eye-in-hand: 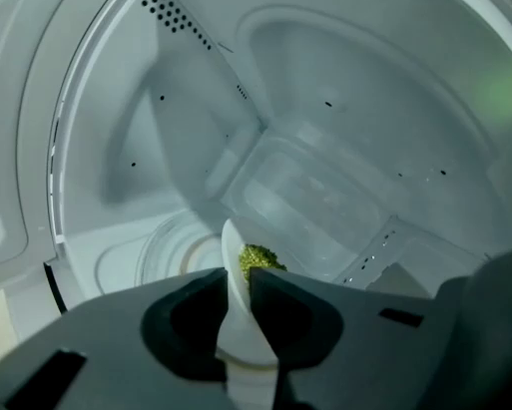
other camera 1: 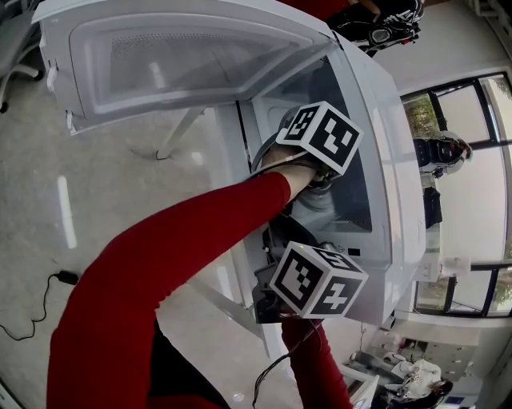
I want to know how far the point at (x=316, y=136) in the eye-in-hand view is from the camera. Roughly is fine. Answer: 19 centimetres
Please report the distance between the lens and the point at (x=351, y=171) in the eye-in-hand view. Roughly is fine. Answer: 21 centimetres
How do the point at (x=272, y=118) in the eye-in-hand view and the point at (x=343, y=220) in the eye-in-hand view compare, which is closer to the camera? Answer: the point at (x=272, y=118) in the eye-in-hand view
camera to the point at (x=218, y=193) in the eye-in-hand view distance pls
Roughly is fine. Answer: 27 centimetres
